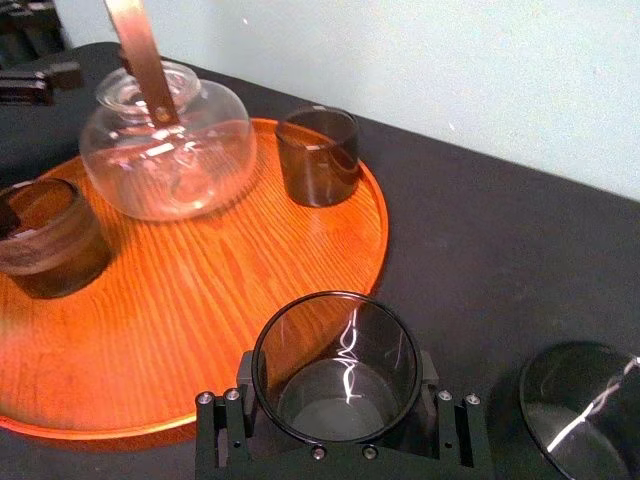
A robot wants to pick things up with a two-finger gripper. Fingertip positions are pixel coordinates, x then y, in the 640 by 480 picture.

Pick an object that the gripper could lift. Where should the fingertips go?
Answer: [[276, 178], [367, 154]]

